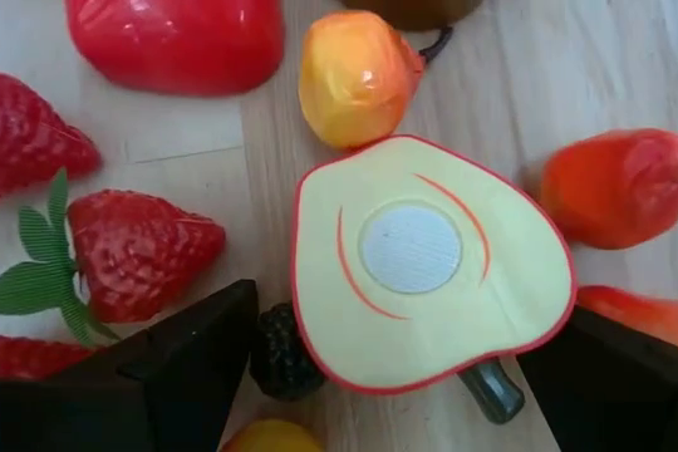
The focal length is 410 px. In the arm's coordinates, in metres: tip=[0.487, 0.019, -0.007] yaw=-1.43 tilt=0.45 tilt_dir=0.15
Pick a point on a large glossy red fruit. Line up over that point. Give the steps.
Large glossy red fruit: pixel (148, 244)
Where the gripper would land: (383, 297)
Gap right in the picture ≈ -0.053 m
Gap up in the picture ≈ 0.013 m
Picture right, in the arm's axes = (cos(yaw), sin(yaw)) = (cos(-1.43), sin(-1.43)) = (0.140, -0.990)
Picture up, in the arm's axes = (-sin(yaw), cos(yaw)) = (0.990, 0.140)
Move = gap right · picture right + gap up · picture up = -0.053 · (0.140, -0.990) + 0.013 · (0.990, 0.140) = (0.005, 0.054) m
New position = tip + move = (0.487, 0.019) + (0.005, 0.054) = (0.492, 0.073) m
Length of the move = √(0.005² + 0.054²) = 0.054 m
Lined up before the move (within 0.02 m)? 0.054 ≥ 0.02, so no
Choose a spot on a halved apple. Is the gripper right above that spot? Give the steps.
Halved apple: pixel (433, 274)
Where the gripper would land: (383, 297)
Gap right in the picture ≈ 0.006 m
Gap up in the picture ≈ 0.007 m
Picture right, in the arm's axes = (cos(yaw), sin(yaw)) = (cos(-1.43), sin(-1.43)) = (0.140, -0.990)
Picture up, in the arm's axes = (-sin(yaw), cos(yaw)) = (0.990, 0.140)
Move = gap right · picture right + gap up · picture up = 0.006 · (0.140, -0.990) + 0.007 · (0.990, 0.140) = (0.008, -0.005) m
New position = tip + move = (0.487, 0.019) + (0.008, -0.005) = (0.495, 0.014) m
Length of the move = √(0.008² + (-0.005)²) = 0.009 m
Lined up (within 0.02 m)? 0.009 < 0.02, so yes
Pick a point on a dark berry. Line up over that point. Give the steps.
Dark berry: pixel (285, 372)
Where the gripper would land: (383, 297)
Gap right in the picture ≈ -0.023 m
Gap up in the picture ≈ -0.016 m
Picture right, in the arm's axes = (cos(yaw), sin(yaw)) = (cos(-1.43), sin(-1.43)) = (0.140, -0.990)
Picture up, in the arm's axes = (-sin(yaw), cos(yaw)) = (0.990, 0.140)
Move = gap right · picture right + gap up · picture up = -0.023 · (0.140, -0.990) + (-0.016) · (0.990, 0.140) = (-0.019, 0.021) m
New position = tip + move = (0.487, 0.019) + (-0.019, 0.021) = (0.468, 0.040) m
Length of the move = √((-0.019)² + 0.021²) = 0.028 m
Lined up before the move (within 0.02 m)? 0.028 ≥ 0.02, so no
